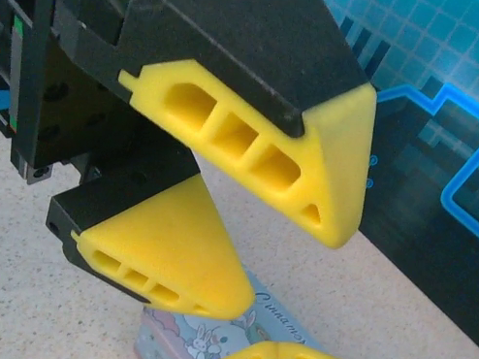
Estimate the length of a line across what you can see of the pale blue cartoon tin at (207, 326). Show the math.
Actual size ≈ 15.5 cm
Edges: (135, 342), (286, 309)
Size in the image = √((286 − 135)² + (342 − 309)²) = 155 px
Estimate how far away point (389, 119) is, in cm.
65.8
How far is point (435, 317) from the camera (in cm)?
63.1
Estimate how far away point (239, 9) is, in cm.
7.6
